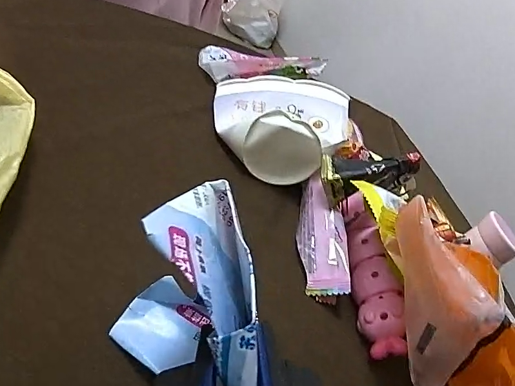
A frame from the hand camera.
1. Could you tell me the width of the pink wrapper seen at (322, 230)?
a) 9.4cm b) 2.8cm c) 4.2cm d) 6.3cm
b
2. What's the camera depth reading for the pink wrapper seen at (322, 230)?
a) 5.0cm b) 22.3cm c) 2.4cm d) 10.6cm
b
